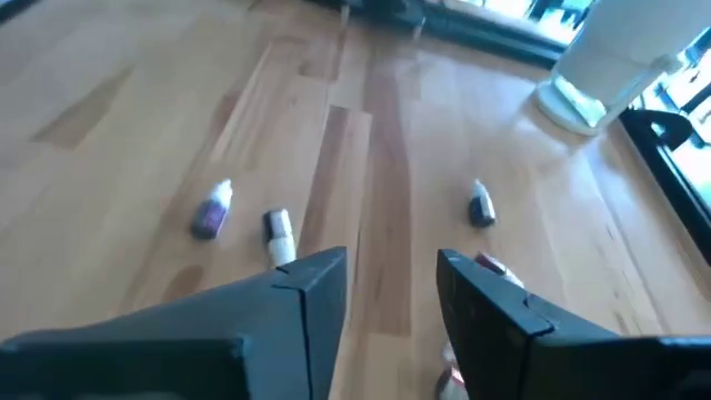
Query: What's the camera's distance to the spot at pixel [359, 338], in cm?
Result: 23.6cm
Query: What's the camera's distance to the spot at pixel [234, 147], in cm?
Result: 31.2cm
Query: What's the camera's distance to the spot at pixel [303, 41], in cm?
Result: 44.3cm
